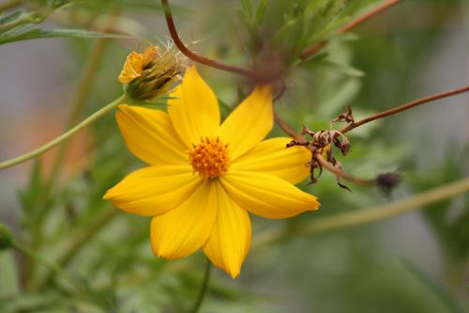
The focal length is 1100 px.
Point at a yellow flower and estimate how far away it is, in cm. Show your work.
Location: (209, 172)
Edges: (128, 148), (318, 206)
Size in pixels = sqrt((318 - 128)^2 + (206 - 148)^2) = 199 px
Physical size ≈ 4.9 cm
Depth = focal length * physical size / size in pixels = 1100 * 4.9 / 199 = 27.1 cm
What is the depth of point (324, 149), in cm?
26.8
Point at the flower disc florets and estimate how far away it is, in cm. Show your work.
Location: (209, 158)
Edges: (189, 154), (229, 162)
Size in pixels = sqrt((229 - 189)^2 + (162 - 154)^2) = 41 px
Physical size ≈ 1.0 cm
Depth = focal length * physical size / size in pixels = 1100 * 1.0 / 41 = 26.8 cm
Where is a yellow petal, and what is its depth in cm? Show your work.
Location: (266, 195)
Edges: (221, 181), (317, 208)
Size in pixels = sqrt((317 - 221)^2 + (208 - 181)^2) = 100 px
Physical size ≈ 2.4 cm
Depth = focal length * physical size / size in pixels = 1100 * 2.4 / 100 = 26.4 cm
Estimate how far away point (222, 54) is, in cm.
37.2
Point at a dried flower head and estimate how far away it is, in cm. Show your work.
Location: (152, 72)
Edges: (126, 86), (183, 56)
Size in pixels = sqrt((183 - 126)^2 + (86 - 56)^2) = 64 px
Physical size ≈ 1.6 cm
Depth = focal length * physical size / size in pixels = 1100 * 1.6 / 64 = 27.5 cm
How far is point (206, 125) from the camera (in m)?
0.281
